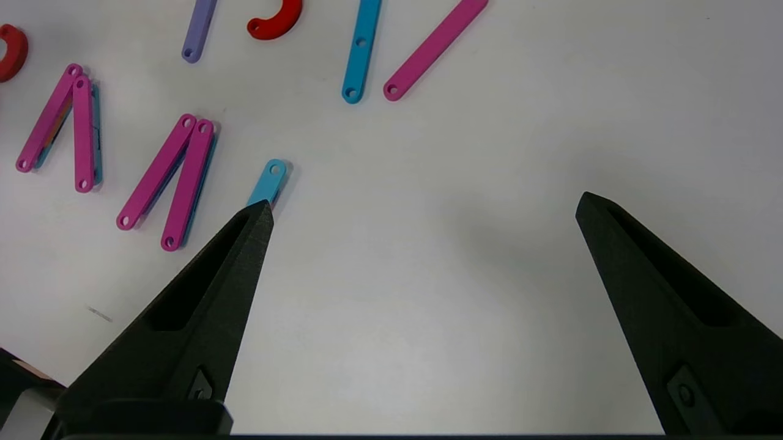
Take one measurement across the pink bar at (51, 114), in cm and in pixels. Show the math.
Real span ~ 13.0 cm
Edges: (21, 171), (79, 65)
Apparent span = sqrt((79 - 21)**2 + (171 - 65)**2) = 121 px
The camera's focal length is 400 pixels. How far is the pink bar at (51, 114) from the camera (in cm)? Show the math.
Depth = focal length * real span / apparent span = 400 * 13.0 / 121 = 43.0 cm
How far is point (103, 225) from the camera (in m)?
0.398
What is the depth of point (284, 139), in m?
0.371
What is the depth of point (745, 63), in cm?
30.2
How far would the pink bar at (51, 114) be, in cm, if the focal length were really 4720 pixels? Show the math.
Depth = focal length * real span / apparent span = 4720 * 13.0 / 121 = 507.1 cm
